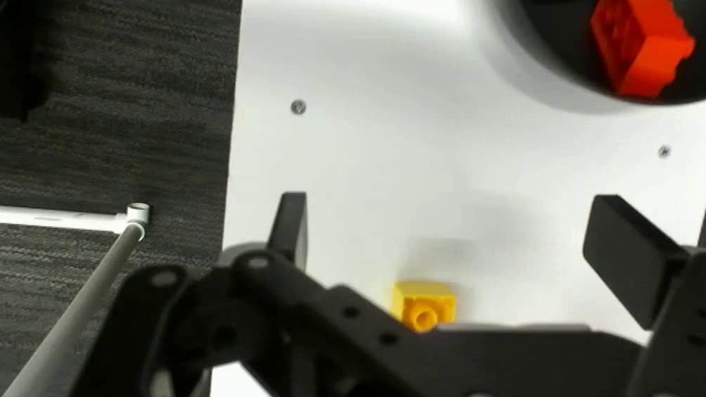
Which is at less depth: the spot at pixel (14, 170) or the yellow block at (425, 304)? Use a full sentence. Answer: Of the spot at pixel (14, 170) and the yellow block at (425, 304), the camera is closer to the yellow block at (425, 304).
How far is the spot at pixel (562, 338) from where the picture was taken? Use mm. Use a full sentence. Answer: The z-distance from the camera to the spot at pixel (562, 338) is 94 millimetres.
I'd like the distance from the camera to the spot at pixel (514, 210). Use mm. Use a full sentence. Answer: The spot at pixel (514, 210) lies at roughly 306 millimetres from the camera.
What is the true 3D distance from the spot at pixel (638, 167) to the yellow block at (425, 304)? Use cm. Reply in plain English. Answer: Straight-line distance, the spot at pixel (638, 167) to the yellow block at (425, 304): 15.6 centimetres.
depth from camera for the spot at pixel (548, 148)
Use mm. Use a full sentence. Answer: From where the picture was taken, the spot at pixel (548, 148) is about 301 millimetres away.
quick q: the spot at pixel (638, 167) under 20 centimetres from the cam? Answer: No
